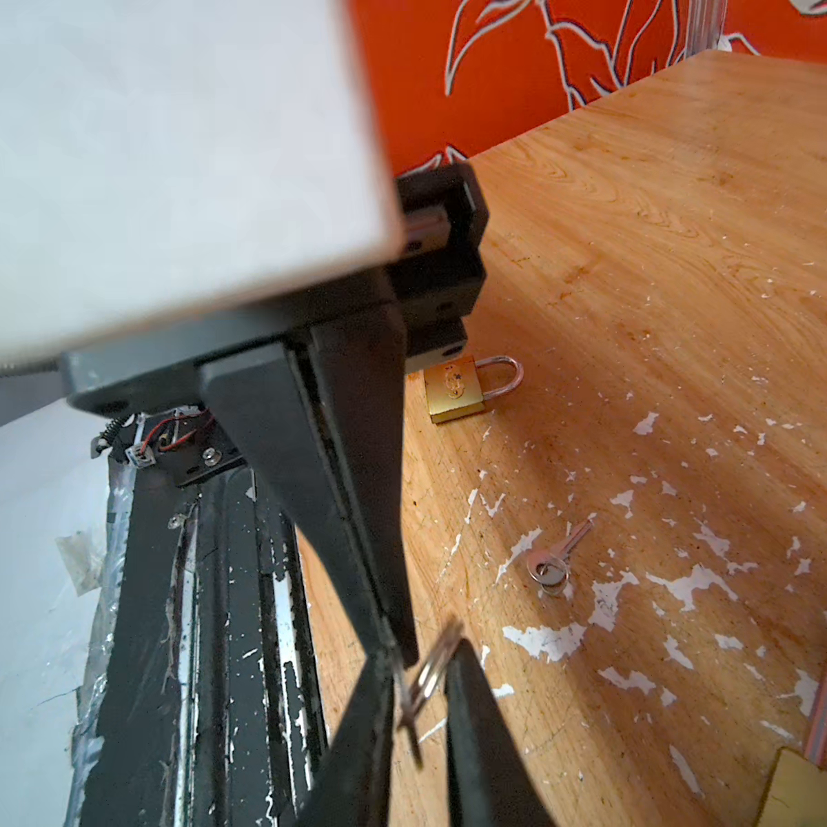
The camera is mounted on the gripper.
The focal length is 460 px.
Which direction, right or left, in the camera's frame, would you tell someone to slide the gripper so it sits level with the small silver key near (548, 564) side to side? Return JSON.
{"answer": "right"}
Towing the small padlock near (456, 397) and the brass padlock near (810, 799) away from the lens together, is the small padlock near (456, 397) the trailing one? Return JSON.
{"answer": "no"}
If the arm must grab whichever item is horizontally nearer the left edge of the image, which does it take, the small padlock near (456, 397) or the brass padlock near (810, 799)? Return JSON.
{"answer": "the small padlock"}
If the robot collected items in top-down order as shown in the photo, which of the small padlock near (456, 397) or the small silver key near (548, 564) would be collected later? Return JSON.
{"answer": "the small silver key"}
